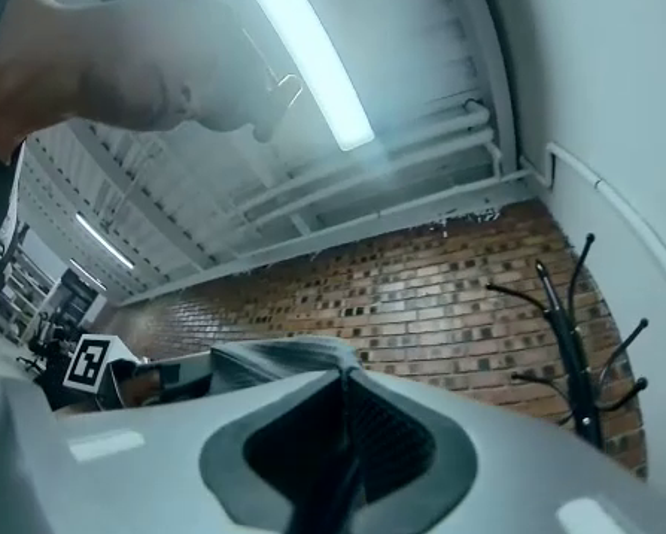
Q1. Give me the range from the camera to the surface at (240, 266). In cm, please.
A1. Around 219.8 centimeters.

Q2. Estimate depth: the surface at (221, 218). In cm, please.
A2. Close to 226.5 centimeters.

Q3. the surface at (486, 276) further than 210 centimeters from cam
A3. No.

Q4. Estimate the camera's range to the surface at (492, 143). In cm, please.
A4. Estimated at 96.9 centimeters.

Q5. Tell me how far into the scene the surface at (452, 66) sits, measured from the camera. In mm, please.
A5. Depth: 946 millimeters.

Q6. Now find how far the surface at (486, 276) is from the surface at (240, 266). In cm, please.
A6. The distance is about 208.8 centimeters.

